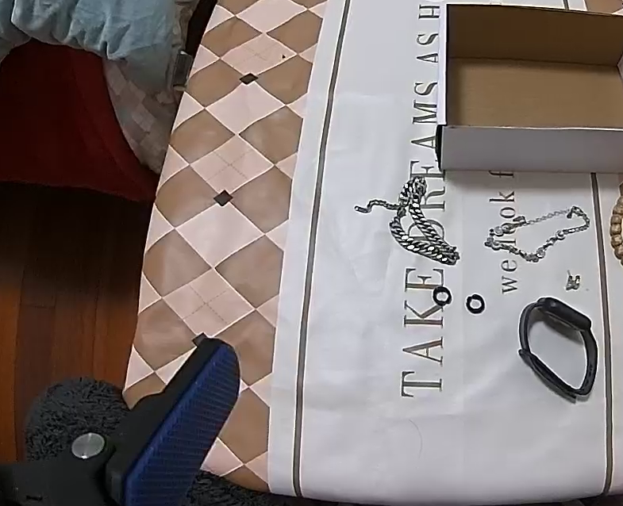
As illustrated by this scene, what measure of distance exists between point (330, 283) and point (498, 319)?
0.13 meters

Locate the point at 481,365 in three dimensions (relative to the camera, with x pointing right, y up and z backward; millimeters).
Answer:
(116, -82, -324)

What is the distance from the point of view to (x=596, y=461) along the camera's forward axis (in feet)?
0.93

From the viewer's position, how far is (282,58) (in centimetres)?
44.0

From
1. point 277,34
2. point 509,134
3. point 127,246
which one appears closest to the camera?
point 509,134

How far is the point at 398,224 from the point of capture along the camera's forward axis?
0.36 m

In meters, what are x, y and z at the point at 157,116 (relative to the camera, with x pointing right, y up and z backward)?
(-0.190, 0.155, -0.548)

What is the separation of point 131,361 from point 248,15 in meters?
0.35

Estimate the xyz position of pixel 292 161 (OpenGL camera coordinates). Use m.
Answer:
(-0.017, 0.075, -0.403)

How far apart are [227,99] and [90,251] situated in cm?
66.5

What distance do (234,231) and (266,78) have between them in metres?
0.15

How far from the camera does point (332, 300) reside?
362 millimetres

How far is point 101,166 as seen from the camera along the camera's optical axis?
25.60 inches

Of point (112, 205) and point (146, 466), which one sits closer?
point (146, 466)

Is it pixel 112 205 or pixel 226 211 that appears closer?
pixel 226 211

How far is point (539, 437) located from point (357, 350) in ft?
0.47

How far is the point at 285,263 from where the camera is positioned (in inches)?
14.90

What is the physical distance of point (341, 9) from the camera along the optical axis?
0.44 m

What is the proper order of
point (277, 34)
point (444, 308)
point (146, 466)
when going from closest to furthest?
point (146, 466) < point (444, 308) < point (277, 34)

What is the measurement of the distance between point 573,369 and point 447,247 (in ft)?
0.43

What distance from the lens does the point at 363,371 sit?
0.34 meters

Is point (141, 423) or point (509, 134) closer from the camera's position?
point (141, 423)

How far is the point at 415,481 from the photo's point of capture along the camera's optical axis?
31.2cm
